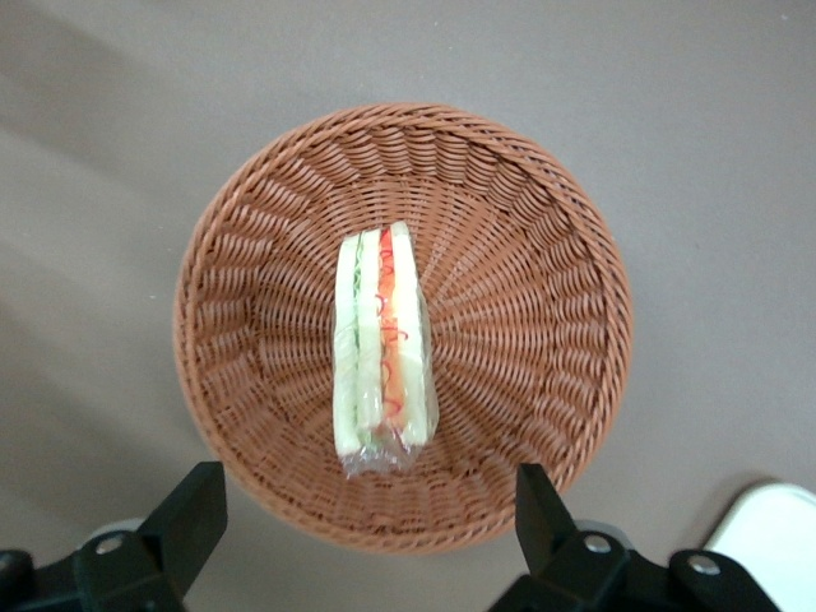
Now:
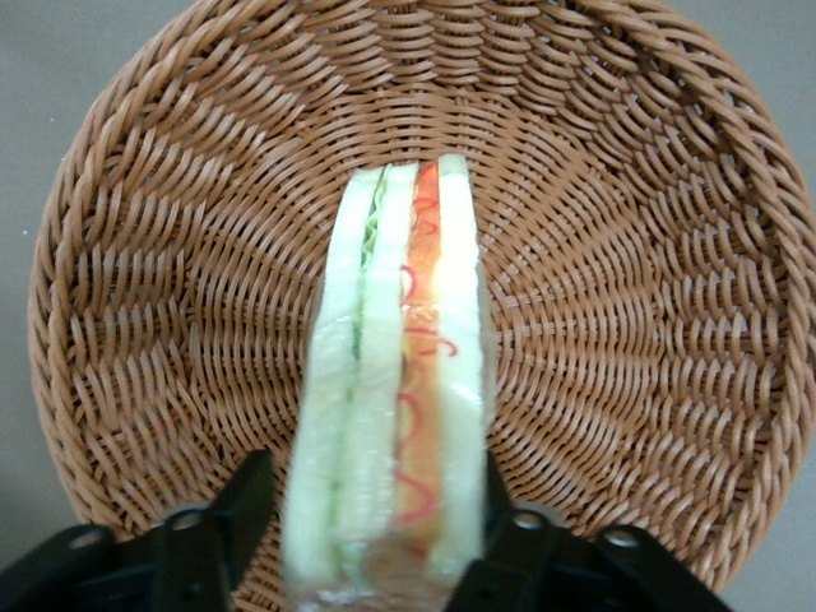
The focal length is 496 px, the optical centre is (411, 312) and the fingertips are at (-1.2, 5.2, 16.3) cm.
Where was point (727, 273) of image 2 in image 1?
[575, 269]
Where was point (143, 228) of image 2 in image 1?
[227, 288]
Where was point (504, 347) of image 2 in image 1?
[449, 331]
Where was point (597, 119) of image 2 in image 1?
[486, 184]
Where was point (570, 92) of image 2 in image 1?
[467, 172]
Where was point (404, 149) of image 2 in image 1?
[373, 219]
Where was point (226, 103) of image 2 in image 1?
[265, 210]
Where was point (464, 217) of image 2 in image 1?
[408, 261]
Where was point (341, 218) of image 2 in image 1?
[339, 269]
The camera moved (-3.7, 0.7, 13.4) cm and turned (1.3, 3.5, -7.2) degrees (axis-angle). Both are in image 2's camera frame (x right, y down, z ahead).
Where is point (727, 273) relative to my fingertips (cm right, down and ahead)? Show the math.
Match in image 1: (575, 269)
Lens distortion: small
Without the rotation = (575, 269) rotated by (-1.3, -3.5, 7.2) degrees = (545, 300)
Shift in x = 545 - 727 = -182 px
Pixels from centre = 545 - 411 = 134 px
Depth = (focal length * move right - pixels from centre * move ahead) / shift = (496 * (-3.7) - 134 * 13.4) / (-182) = (-1835.2 - 1795.6) / (-182) = -3630.8 / (-182) = 19.9 cm
Right of the camera: about 12.8 cm
Down from the camera: about -1.6 cm
Offset = (right, down, depth) - fingertips = (12.8, -1.6, 19.9) - (-1.2, 5.2, 16.3) = (14.0, -6.8, 3.6) cm
Between the fingers? no
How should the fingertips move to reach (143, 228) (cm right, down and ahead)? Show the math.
Match in image 1: (227, 288)
Lens distortion: small
Without the rotation = (227, 288) rotated by (-1.3, -3.5, 7.2) degrees = (196, 273)
Shift in x = 196 - 143 = 53 px
Pixels from centre = 196 - 411 = -215 px
Depth = (focal length * move right - pixels from centre * move ahead) / shift = (496 * (-3.7) - (-215) * 13.4) / 53 = (-1835.2 - (-2881)) / 53 = 1045.8 / 53 = 19.7 cm
Right of the camera = (x - centre x) * depth / focal length = (143 - 411) * 19.7 / 496 = -10.6 cm
Down from the camera = (y - centre y) * depth / focal length = (228 - 312) * 19.7 / 496 = -3.3 cm
Offset = (right, down, depth) - fingertips = (-10.6, -3.3, 19.7) - (-1.2, 5.2, 16.3) = (-9.4, -8.5, 3.4) cm
Between the fingers? no
